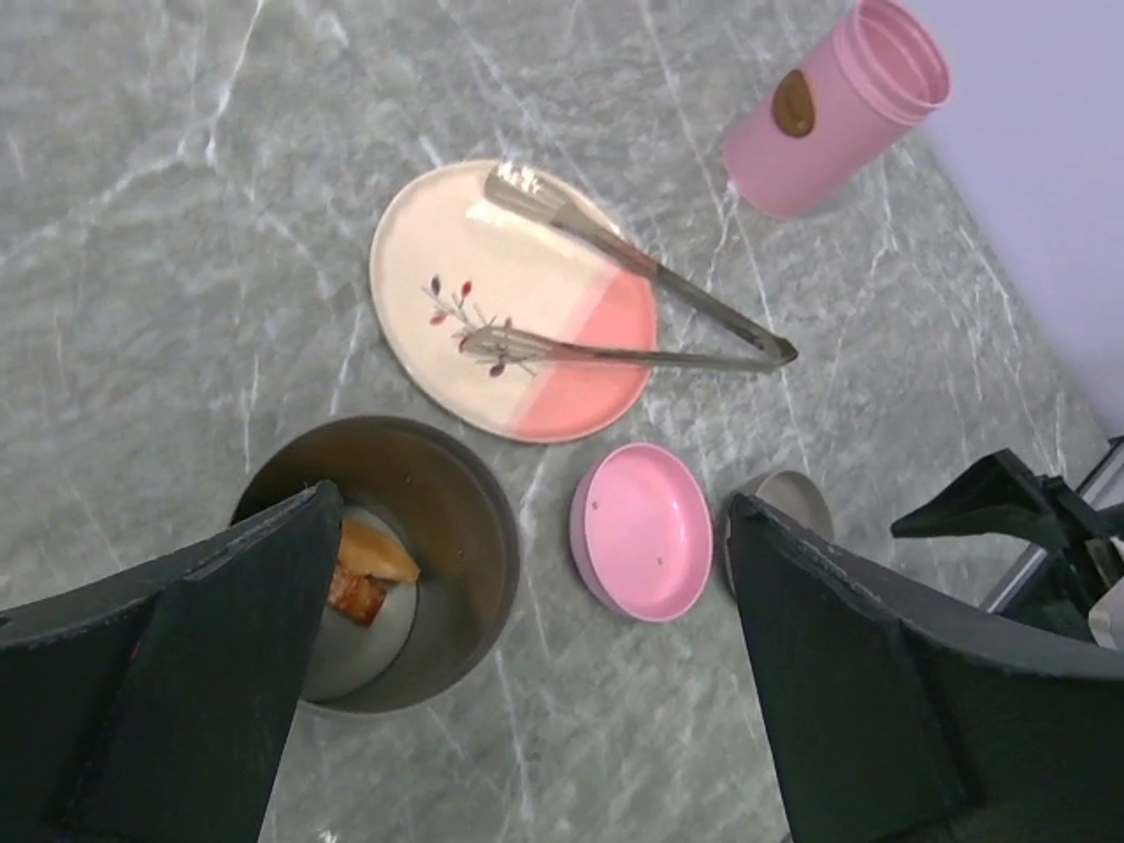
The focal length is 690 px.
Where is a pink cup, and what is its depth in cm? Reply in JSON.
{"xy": [875, 74], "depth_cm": 50.2}
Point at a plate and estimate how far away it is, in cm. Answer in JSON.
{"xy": [459, 264], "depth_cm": 45.8}
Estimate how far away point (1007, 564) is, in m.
0.637
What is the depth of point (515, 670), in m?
0.400
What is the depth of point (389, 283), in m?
0.430
